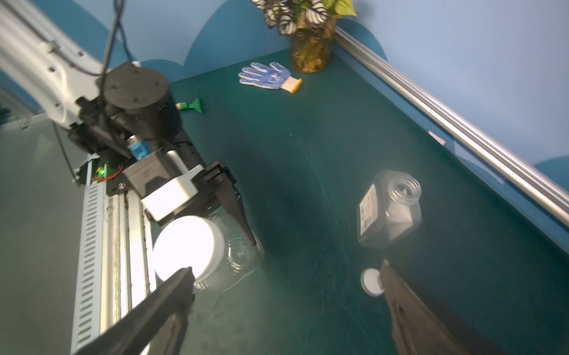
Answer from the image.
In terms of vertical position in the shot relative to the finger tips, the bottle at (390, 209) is further up.
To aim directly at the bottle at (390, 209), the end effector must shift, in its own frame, down.
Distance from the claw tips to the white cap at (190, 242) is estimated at 7.8 centimeters.
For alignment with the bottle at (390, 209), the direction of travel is right.
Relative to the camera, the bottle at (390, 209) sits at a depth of 29.0 centimeters.
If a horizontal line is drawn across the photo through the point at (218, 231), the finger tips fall below it.
